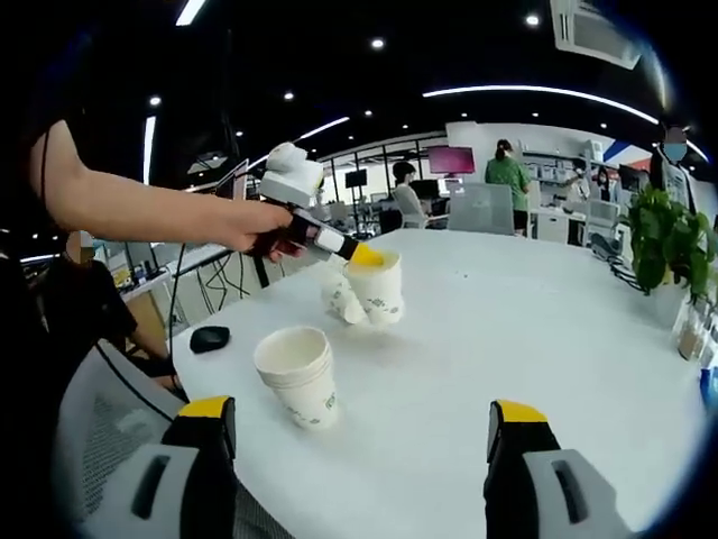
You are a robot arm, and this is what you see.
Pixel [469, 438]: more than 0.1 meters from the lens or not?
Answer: yes
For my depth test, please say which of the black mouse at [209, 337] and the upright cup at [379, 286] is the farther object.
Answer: black mouse
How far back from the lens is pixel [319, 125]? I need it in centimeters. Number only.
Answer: 383.7
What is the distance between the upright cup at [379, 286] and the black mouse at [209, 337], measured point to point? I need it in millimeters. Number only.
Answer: 360
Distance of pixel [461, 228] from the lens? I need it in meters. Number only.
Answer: 1.463
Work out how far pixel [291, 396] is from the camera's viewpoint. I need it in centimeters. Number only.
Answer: 19.1
